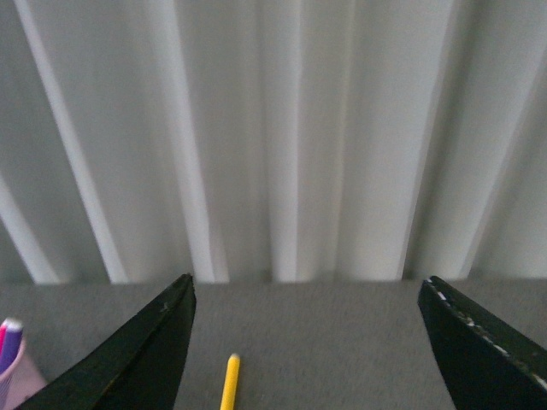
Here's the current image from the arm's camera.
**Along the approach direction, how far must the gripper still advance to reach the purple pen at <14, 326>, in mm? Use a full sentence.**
The forward distance from the fingertips along the approach axis to the purple pen at <14, 326> is 184 millimetres.

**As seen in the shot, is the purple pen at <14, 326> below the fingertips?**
Yes.

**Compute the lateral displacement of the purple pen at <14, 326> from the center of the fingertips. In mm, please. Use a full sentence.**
The side-to-side move that centers the gripper on the purple pen at <14, 326> is 299 millimetres left.

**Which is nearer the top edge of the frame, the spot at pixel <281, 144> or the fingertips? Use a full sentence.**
The spot at pixel <281, 144> is nearer the top of the frame than the fingertips.

